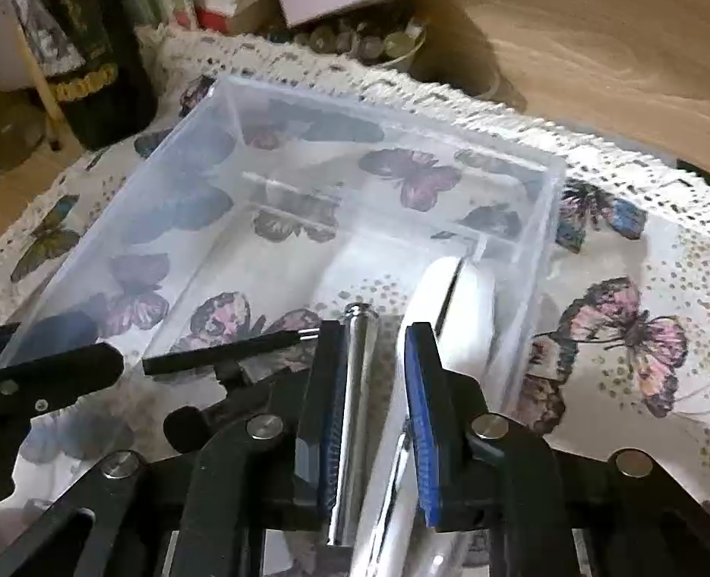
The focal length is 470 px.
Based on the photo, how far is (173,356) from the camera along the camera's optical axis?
19.8 cm

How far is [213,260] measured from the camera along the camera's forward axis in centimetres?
23.2

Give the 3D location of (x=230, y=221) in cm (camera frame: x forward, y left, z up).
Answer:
(24.5, 6.7, 3.5)

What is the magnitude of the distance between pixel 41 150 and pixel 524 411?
1.247 feet

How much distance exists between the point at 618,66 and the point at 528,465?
0.979 feet

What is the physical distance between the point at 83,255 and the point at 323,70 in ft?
0.572

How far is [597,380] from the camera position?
19.3 cm

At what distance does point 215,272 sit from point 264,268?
26 mm

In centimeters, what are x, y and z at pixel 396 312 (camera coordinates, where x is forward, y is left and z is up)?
(21.5, -1.9, -1.1)

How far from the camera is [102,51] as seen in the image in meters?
0.239

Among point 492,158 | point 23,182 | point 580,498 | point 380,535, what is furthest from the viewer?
point 23,182

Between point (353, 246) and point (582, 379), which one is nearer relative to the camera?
point (582, 379)

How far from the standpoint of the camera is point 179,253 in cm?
23.3

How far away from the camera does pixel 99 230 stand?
15.7 centimetres

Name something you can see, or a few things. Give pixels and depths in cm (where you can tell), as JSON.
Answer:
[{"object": "chrome tube", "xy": [356, 417]}, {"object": "thin black stick", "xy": [222, 355], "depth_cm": 20.0}, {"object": "clear plastic bin", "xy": [384, 127]}]

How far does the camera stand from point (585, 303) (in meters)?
0.213

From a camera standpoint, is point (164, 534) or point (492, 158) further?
point (492, 158)

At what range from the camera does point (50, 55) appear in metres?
0.222
